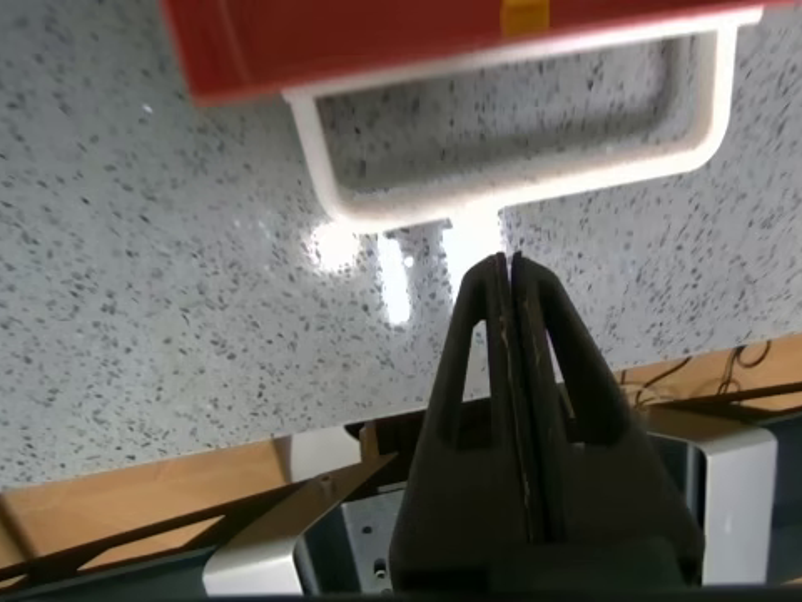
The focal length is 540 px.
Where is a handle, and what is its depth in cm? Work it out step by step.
Position in the image: (563, 174)
Endpoints: (308, 165), (731, 84)
Size in the image = sqrt((731 - 308)^2 + (165 - 84)^2) = 431 px
True size: about 14.7 cm
Depth = focal length * true size / size in the image = 540 * 14.7 / 431 = 18.4 cm
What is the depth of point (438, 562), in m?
0.068
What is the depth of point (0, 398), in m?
0.217
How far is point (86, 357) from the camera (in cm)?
21.7
